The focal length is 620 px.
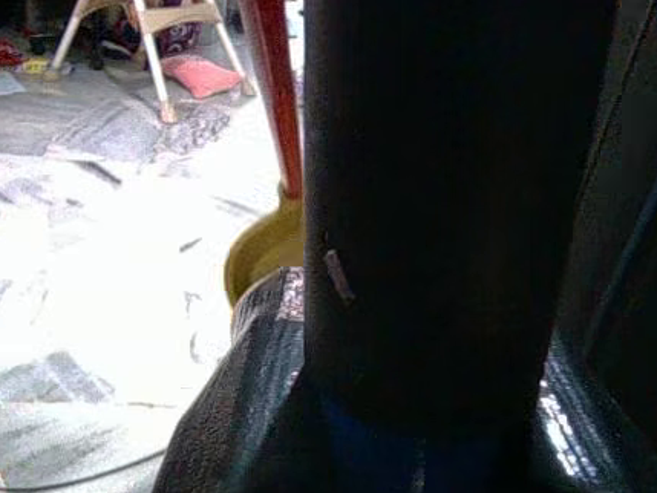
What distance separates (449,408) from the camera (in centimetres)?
5.6

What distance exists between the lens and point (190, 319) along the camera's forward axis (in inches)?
51.44

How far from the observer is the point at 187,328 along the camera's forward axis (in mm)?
1277

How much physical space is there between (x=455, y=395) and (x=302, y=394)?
16 millimetres

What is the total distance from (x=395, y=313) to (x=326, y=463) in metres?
0.019

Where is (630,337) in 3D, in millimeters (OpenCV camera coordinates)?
(364, 110, 742)

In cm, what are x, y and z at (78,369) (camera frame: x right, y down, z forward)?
(-46.3, 23.0, 114.5)

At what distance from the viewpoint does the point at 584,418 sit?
0.060m

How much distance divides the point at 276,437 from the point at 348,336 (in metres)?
0.012

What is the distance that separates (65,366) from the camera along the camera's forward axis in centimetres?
114.4

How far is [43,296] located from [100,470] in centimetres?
48.8

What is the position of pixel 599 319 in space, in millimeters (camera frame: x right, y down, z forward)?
(320, 86, 727)

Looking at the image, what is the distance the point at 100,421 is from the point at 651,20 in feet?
3.203

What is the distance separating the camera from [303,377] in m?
0.064

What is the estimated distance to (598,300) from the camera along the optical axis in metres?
0.715

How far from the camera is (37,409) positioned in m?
1.053

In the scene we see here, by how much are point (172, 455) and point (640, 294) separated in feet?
2.468

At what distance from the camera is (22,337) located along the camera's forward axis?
1195mm
